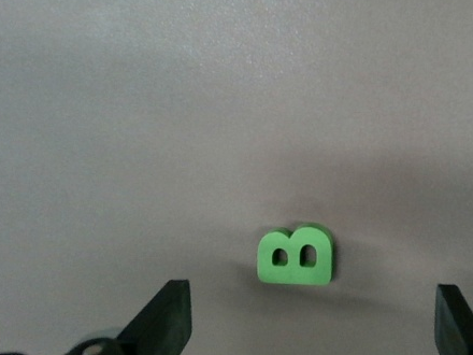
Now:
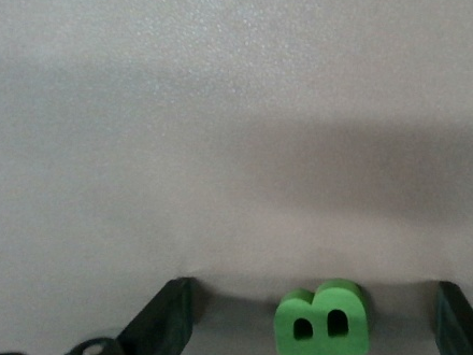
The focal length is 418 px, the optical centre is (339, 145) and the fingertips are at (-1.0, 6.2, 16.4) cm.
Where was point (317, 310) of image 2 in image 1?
[293, 243]
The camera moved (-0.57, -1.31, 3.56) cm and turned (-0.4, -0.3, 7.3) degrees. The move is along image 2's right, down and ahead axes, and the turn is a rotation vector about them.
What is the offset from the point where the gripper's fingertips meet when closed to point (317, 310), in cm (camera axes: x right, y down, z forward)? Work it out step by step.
In image 1: (293, 243)
Lens distortion: small
Corrected for the turn = (293, 243) rotated by (0.4, 0.3, -7.3) degrees = (308, 245)
Disparity in y = 245 - 310 = -65 px
Pixels from centre = 245 - 145 = 100 px
Depth = (focal length × move down - pixels from centre × move ahead) / disparity = (418 × (-1.31) - 100 × 3.56) / (-65) = (-547.58 - 356) / (-65) = -903.58 / (-65) = 13.9 cm
Right of the camera = (x - centre x) × depth / focal length = (317 - 339) × 13.9 / 418 = -0.7 cm
Down from the camera = (y - centre y) × depth / focal length = (310 - 145) × 13.9 / 418 = 5.5 cm
Offset = (right, down, depth) - fingertips = (-0.7, 5.5, 13.9) - (-1.0, 6.2, 16.4) = (0.3, -0.7, -2.5) cm
Is that point where the fingertips would close? yes
